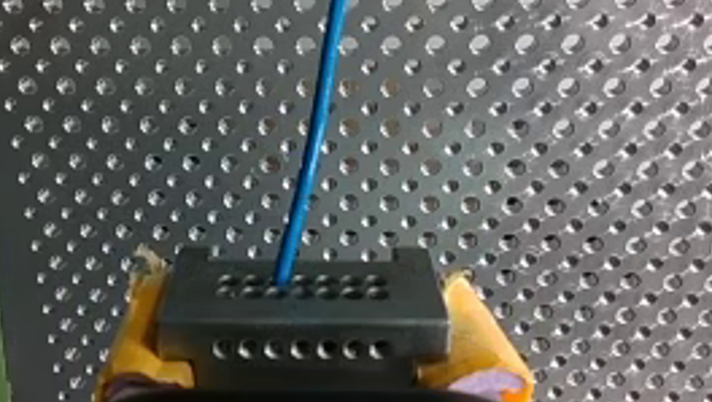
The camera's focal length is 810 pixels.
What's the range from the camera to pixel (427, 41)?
14.8 inches
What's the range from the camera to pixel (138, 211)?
16.6 inches
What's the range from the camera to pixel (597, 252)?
16.4 inches
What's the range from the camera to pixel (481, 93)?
15.2 inches
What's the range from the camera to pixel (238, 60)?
15.1 inches
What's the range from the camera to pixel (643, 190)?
15.8 inches
